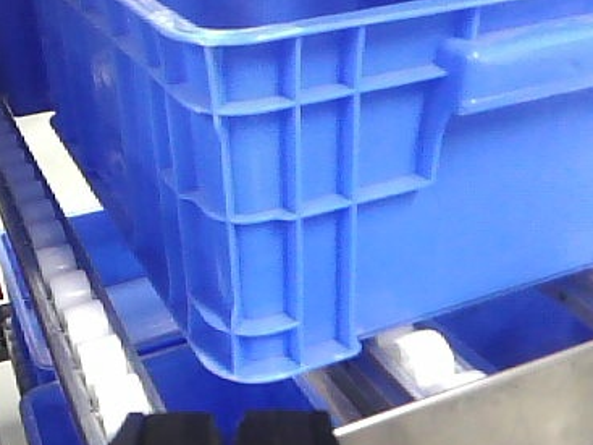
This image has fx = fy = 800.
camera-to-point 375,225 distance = 0.361m.
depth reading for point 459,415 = 0.346m.
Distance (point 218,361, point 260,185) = 0.091m.
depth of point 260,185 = 0.327m.
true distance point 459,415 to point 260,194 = 0.126m.
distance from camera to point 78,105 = 0.550m.
